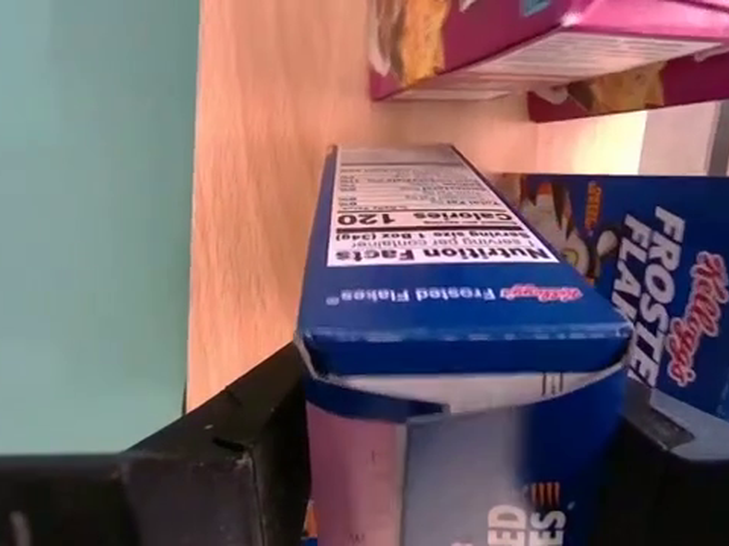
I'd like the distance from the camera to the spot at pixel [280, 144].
19.4 cm
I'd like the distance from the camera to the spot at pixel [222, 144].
18.9 cm
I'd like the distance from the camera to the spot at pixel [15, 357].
22.8 cm
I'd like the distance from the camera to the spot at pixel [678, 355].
11.7 cm
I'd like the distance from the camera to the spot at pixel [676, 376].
11.6 cm
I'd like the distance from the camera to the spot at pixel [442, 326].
6.3 cm
